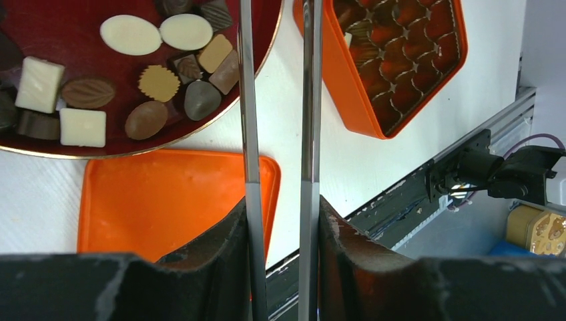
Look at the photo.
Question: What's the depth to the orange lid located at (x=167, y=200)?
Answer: Its depth is about 27.5 centimeters.

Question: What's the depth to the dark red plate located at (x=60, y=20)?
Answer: Its depth is about 20.2 centimeters.

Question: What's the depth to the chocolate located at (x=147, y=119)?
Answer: Its depth is about 23.2 centimeters.

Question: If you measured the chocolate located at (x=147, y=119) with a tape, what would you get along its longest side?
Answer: Around 3.8 centimeters, longest side.

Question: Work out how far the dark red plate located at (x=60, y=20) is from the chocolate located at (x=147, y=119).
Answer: I get 8.6 centimeters.

